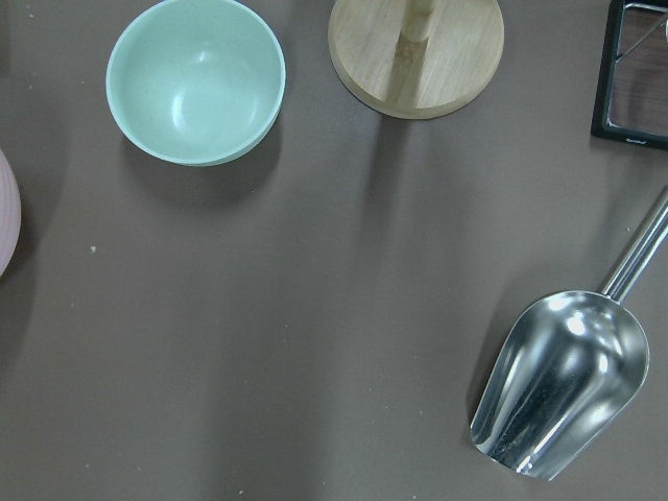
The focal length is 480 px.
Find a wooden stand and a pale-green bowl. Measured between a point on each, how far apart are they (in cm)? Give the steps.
Wooden stand: at (416, 53), depth ≈ 40.6 cm
Pale-green bowl: at (196, 82), depth ≈ 40.6 cm
Offset across the image ≈ 18.7 cm
Depth offset = 40.6 − 40.6 = 0.0 cm
Straight-line distance = √(offset across the image² + depth offset²) = √(18.7² + 0.0²) = 18.7 cm
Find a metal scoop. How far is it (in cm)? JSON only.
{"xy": [558, 387], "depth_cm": 35.4}
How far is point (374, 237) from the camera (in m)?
0.397
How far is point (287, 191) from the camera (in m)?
0.404
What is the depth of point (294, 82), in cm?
41.7
